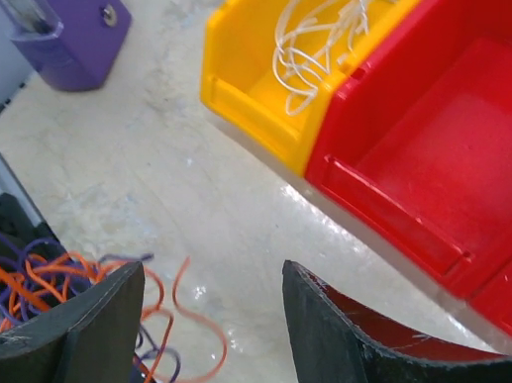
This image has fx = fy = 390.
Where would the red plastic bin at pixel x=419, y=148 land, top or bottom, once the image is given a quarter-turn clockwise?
Bottom
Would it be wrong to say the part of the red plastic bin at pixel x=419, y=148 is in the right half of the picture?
No
